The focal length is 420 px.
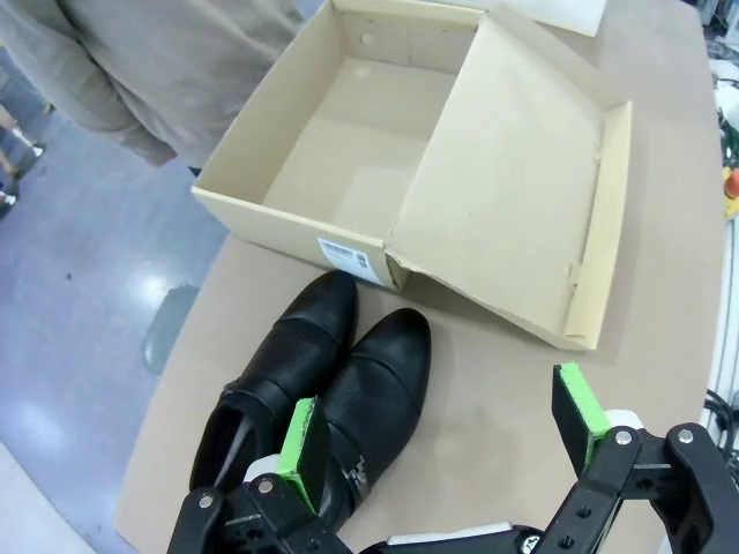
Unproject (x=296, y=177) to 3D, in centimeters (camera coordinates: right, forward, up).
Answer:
(-9.6, 51.7, 13.6)

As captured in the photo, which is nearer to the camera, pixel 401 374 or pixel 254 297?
pixel 401 374

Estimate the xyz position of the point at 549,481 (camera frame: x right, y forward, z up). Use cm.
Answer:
(17.5, 35.9, -19.6)

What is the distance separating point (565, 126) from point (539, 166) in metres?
0.087

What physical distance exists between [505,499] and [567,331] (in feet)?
0.588

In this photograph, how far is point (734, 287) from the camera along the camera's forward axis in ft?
1.606

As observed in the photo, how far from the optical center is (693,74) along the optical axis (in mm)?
479

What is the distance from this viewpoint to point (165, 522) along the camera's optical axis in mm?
401

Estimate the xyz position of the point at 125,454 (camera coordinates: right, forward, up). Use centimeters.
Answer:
(-99.9, 140.0, -69.1)

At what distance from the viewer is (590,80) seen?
441mm

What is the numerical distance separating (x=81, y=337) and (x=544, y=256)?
198.0 centimetres

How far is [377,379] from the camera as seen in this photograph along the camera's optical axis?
37.5 cm

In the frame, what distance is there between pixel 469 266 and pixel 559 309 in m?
0.128

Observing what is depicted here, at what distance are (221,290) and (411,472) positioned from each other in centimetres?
30.2

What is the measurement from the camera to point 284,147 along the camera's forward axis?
1.686 ft

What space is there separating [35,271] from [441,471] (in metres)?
2.480

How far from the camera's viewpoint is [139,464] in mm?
430

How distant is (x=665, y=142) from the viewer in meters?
0.452

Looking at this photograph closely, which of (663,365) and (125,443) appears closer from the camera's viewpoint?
(663,365)

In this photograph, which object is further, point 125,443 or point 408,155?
point 125,443

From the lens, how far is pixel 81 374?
156.0 cm

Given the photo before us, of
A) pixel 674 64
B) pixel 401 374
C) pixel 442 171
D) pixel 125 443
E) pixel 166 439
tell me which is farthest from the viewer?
pixel 125 443

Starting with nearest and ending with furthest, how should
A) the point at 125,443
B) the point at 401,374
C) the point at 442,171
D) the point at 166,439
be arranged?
the point at 442,171
the point at 401,374
the point at 166,439
the point at 125,443
